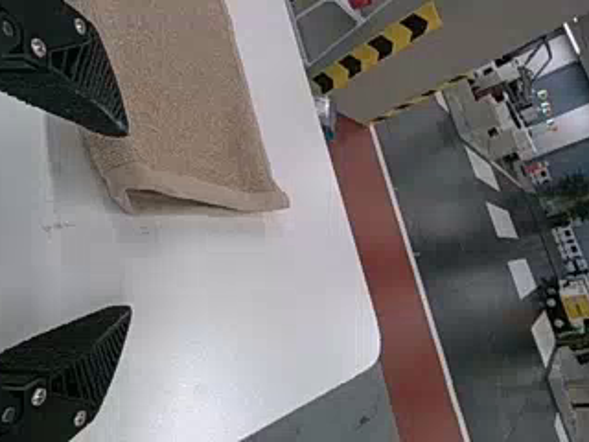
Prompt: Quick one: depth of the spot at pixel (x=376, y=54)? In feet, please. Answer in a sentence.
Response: Its depth is about 7.0 feet.

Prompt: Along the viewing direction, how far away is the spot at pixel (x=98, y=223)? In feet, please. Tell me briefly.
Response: Estimated at 0.7 feet.

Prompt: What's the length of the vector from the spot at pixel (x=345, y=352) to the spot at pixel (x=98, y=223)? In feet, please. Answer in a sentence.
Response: They're about 0.8 feet apart.

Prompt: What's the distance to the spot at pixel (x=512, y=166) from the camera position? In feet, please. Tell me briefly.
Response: Somewhere near 34.9 feet.

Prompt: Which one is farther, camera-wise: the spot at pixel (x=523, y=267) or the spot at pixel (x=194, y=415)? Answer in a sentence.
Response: The spot at pixel (x=523, y=267) is further away.

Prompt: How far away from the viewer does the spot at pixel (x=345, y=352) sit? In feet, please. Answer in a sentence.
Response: I'd say 1.2 feet.

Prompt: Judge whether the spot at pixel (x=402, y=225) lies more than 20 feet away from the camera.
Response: no

